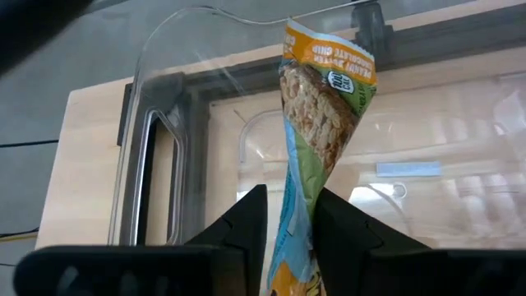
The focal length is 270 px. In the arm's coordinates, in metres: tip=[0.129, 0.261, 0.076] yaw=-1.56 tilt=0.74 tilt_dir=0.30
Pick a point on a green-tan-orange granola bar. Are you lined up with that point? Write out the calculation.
Green-tan-orange granola bar: pixel (323, 107)
Where the gripper would land if it went straight down: (311, 219)
Offset right in the picture ≈ 0.017 m
Offset up in the picture ≈ 0.022 m
Picture right, in the arm's axes = (cos(yaw), sin(yaw)) = (cos(-1.56), sin(-1.56)) = (0.011, -1.000)
Picture up, in the arm's axes = (-sin(yaw), cos(yaw)) = (1.000, 0.011)
Move = offset right * picture right + offset up * picture up = 0.017 * (0.011, -1.000) + 0.022 * (1.000, 0.011) = (0.022, -0.017) m
New position = tip + move = (0.129, 0.261) + (0.022, -0.017) = (0.151, 0.244) m
Length of the move = sqrt(0.022^2 + (-0.017)^2) = 0.028 m
Lined up (within 0.02 m)? 0.028 >= 0.02, so no
